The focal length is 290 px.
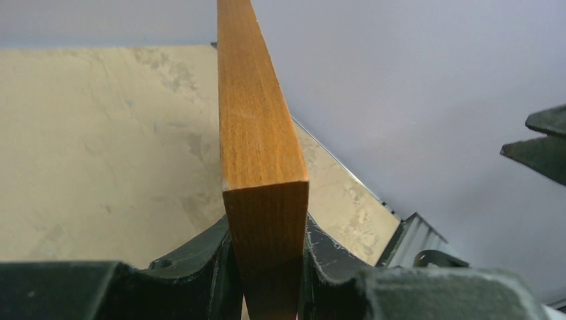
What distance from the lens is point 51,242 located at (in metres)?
0.33

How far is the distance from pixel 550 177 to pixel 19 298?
0.41 metres

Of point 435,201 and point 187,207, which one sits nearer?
point 187,207

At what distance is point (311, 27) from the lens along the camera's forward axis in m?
0.70

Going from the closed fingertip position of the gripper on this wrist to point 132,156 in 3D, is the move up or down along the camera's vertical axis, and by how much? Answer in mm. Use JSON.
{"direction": "up", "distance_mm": 34}

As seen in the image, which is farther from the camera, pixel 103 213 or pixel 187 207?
pixel 187 207

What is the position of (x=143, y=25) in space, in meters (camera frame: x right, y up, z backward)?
(-0.328, 0.311, -0.644)

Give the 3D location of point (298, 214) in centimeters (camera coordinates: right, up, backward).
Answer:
(0.3, -1.3, -7.2)

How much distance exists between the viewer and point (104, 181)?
1.335 ft

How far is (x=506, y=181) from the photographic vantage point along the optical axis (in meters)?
0.57

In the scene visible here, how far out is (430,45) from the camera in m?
0.57

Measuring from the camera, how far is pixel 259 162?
2.73 inches

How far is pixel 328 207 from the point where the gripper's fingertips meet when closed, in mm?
451

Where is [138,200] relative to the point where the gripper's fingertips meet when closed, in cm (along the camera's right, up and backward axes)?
(-20.7, -3.0, -26.2)

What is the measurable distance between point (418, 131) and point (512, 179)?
7.77 inches

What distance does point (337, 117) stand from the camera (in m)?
0.74

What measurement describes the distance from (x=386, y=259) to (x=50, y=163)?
577mm

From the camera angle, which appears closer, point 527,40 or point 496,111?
point 527,40

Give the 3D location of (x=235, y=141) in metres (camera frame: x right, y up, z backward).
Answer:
(-0.014, 0.005, -0.075)

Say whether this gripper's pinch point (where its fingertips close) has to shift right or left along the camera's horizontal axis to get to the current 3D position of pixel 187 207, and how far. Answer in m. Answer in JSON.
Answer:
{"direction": "left", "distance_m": 0.142}

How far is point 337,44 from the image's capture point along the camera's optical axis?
2.229ft

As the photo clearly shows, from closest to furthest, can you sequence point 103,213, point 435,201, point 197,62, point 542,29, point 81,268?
point 81,268, point 103,213, point 542,29, point 435,201, point 197,62

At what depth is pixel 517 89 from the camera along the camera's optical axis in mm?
509

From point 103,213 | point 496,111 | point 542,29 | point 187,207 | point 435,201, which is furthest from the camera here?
point 435,201

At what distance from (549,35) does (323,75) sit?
0.43 metres

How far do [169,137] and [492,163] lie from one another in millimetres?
630

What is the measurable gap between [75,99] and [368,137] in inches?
23.86
